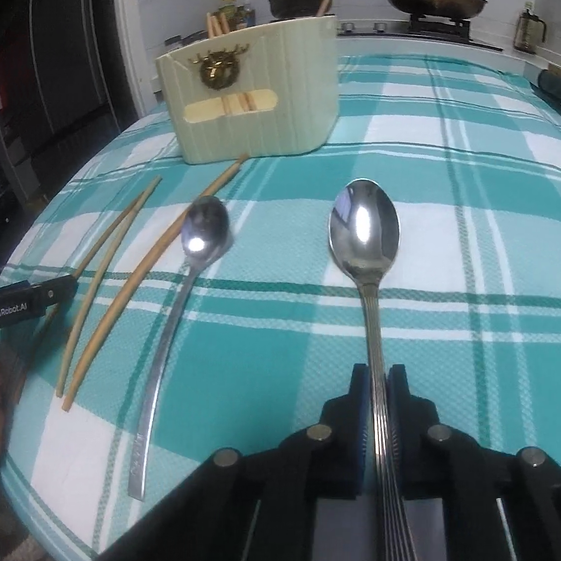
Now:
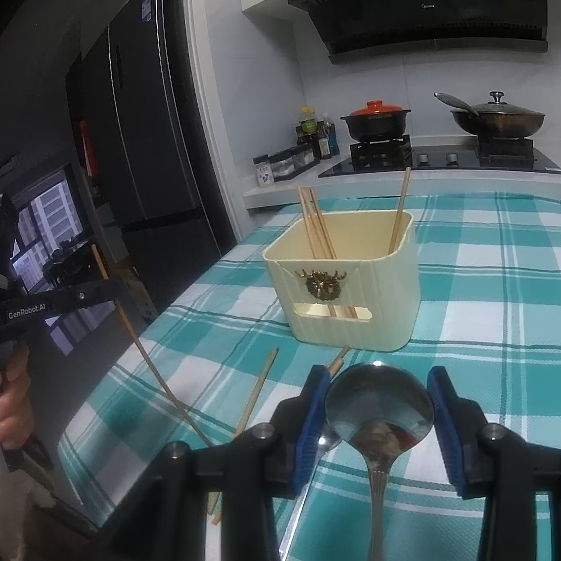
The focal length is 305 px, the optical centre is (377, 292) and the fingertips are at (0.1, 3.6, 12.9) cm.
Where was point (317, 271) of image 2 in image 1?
[214, 50]
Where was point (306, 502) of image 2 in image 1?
[171, 346]
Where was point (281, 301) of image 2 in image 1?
[174, 119]
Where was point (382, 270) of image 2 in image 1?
[293, 36]
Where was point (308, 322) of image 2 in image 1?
[200, 130]
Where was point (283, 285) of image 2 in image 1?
[174, 87]
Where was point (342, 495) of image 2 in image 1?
[227, 324]
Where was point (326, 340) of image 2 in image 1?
[222, 152]
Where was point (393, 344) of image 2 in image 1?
[304, 145]
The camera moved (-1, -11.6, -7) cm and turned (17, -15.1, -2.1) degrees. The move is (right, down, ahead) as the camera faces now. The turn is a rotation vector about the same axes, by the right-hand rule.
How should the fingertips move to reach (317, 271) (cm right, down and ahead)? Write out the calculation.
In image 1: (214, 50)
Lens distortion: too large to triangulate
Depth ≈ 30.5 cm
Right of the camera = (x − centre x) × depth ÷ focal length = (317 − 377) × 30.5 ÷ 305 = -6.0 cm
Down from the camera = (y − centre y) × depth ÷ focal length = (271 − 292) × 30.5 ÷ 305 = -2.1 cm
From the fingertips = (right, down, depth) − fingertips = (-6.0, -2.1, 30.5) − (0.1, 3.6, 12.9) = (-6.1, -5.7, 17.6) cm
If I closed now, would that point be between the fingertips? no
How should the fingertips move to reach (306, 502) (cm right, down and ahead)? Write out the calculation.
In image 1: (171, 346)
Lens distortion: too large to triangulate
Depth ≈ 21.2 cm
Right of the camera ≈ -6.1 cm
Down from the camera ≈ 18.2 cm
From the fingertips = (right, down, depth) − fingertips = (-6.1, 18.2, 21.2) − (0.1, 3.6, 12.9) = (-6.2, 14.6, 8.3) cm
If I closed now, would that point be between the fingertips? no
